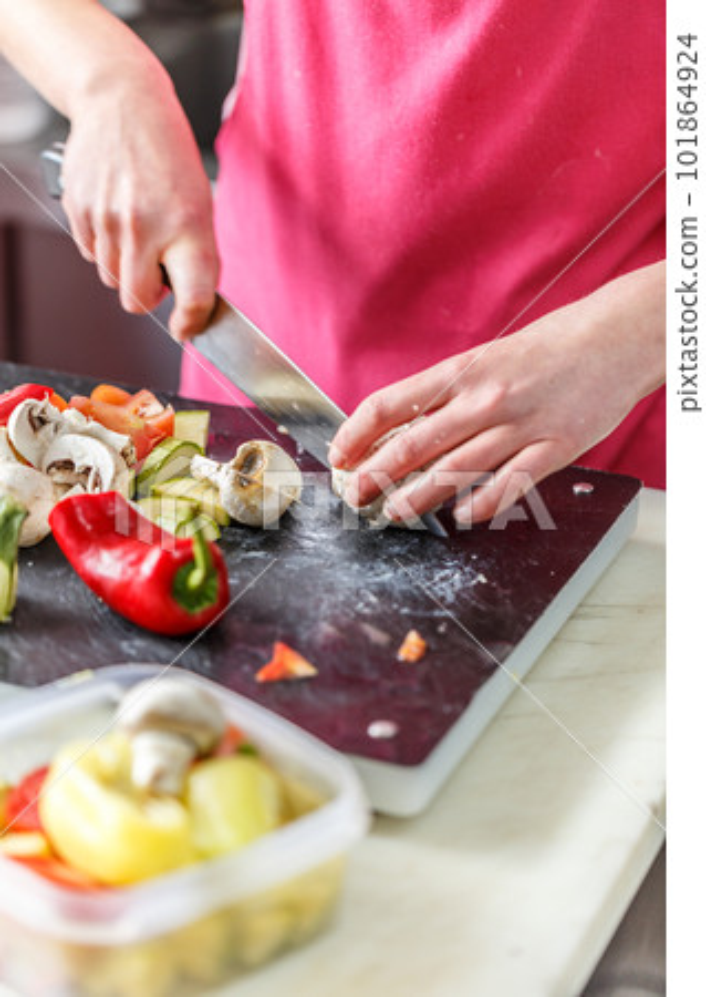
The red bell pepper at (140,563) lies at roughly 43in from the camera.
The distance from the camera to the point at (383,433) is 48in.
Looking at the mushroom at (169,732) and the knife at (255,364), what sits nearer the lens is the mushroom.
